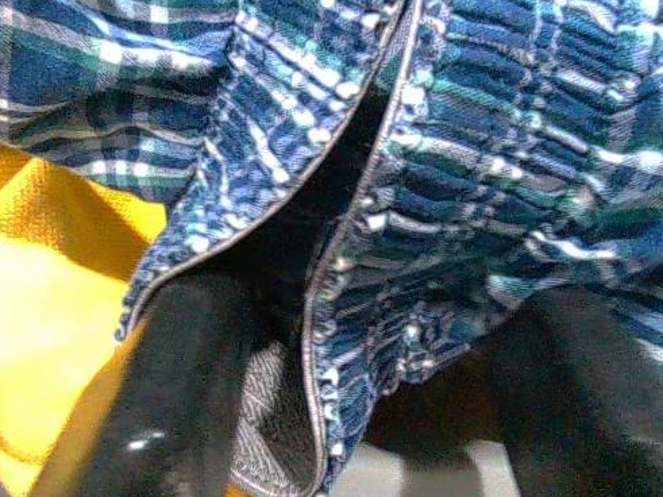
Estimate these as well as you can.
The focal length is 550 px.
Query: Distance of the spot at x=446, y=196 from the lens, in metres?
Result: about 0.070 metres
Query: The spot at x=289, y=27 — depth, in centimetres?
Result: about 7.9 centimetres
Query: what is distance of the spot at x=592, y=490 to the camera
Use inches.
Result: about 2.9 inches
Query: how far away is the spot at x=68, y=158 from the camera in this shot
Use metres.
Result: about 0.093 metres
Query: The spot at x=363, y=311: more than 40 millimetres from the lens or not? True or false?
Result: true
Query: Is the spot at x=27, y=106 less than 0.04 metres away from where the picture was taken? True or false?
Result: false
